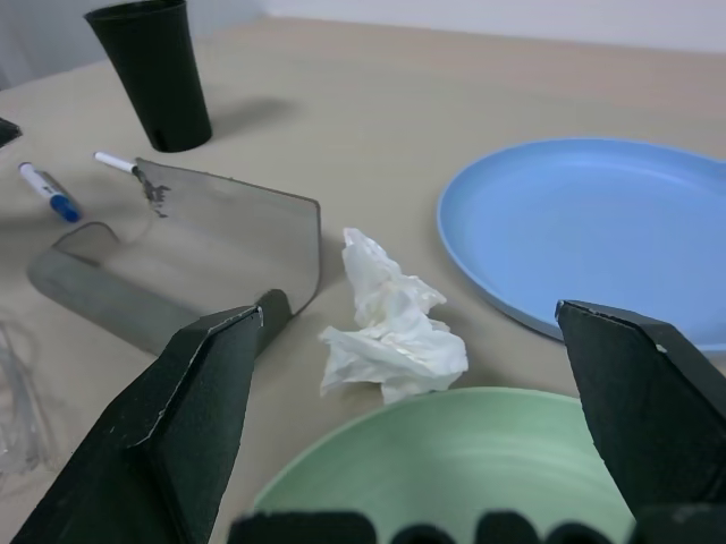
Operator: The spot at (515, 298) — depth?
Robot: 223mm
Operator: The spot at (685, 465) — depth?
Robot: 64mm
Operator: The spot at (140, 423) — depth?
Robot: 60mm
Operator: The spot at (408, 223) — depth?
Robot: 284mm
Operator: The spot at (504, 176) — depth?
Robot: 307mm
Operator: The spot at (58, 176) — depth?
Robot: 376mm
